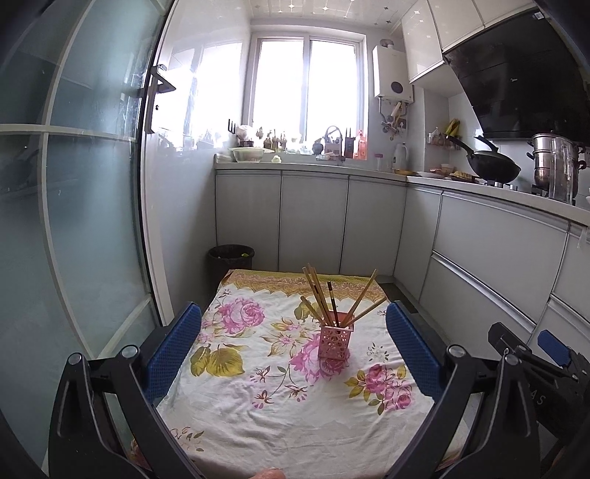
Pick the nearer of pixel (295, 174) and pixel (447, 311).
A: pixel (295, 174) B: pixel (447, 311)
B: pixel (447, 311)
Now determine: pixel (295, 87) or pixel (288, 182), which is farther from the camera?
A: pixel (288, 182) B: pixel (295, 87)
B: pixel (295, 87)
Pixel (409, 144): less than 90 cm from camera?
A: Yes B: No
B: No
